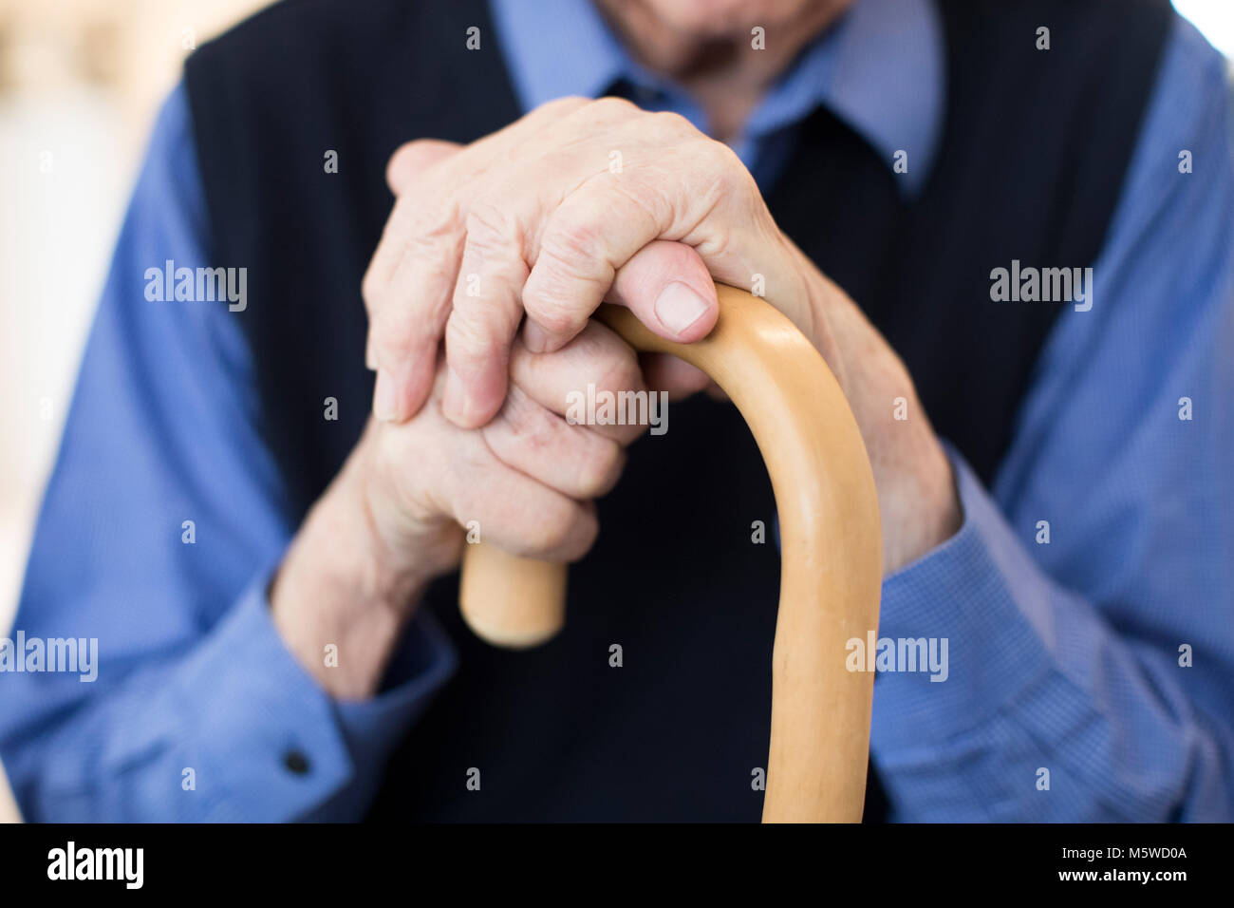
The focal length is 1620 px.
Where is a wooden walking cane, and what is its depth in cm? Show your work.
Position in the image: (807, 556)
Endpoints: (719, 286), (807, 820)
Apparent size = sqrt((807 - 719)^2 + (820 - 286)^2) = 541 px
True size ≈ 13.5 cm
Depth = focal length * true size / apparent size = 1620 * 13.5 / 541 = 40.4 cm
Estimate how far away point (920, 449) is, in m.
0.50
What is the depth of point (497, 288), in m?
0.44
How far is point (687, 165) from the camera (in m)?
0.44
